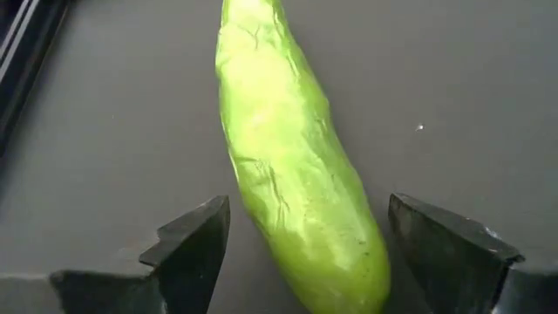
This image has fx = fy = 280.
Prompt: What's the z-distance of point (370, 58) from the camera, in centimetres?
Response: 14.5 cm.

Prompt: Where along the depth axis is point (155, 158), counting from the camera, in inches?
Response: 6.5 in.

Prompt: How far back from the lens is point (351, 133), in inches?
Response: 5.3 in.

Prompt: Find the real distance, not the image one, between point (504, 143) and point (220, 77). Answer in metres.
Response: 0.122 m.

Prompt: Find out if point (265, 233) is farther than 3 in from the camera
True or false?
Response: True.

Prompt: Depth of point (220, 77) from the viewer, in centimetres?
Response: 12.2 cm.

